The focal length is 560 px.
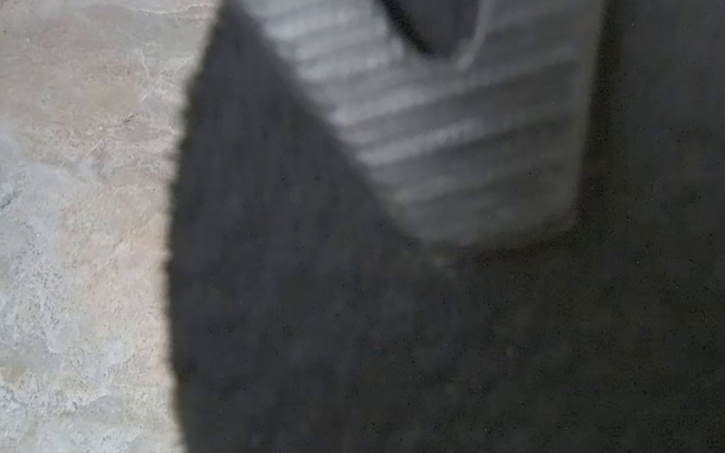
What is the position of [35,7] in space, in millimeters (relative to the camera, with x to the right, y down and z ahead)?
(-229, -151, 475)

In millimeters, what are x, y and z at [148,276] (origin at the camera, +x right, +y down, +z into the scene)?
(-110, 25, 338)

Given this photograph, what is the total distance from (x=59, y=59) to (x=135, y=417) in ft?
0.85

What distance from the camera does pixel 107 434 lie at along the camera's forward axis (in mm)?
295

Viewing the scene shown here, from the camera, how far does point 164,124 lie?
1.303 ft

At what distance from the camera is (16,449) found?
0.977 feet

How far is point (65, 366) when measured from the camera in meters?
0.32

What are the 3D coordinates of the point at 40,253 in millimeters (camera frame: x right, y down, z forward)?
(-168, 13, 354)

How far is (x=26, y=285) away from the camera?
1.128 feet

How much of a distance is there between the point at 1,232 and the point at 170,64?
14.1 cm

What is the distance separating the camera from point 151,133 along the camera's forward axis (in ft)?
1.29

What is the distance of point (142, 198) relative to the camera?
367mm

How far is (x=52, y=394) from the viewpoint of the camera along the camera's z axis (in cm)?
30.9

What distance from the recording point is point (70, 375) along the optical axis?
313 millimetres
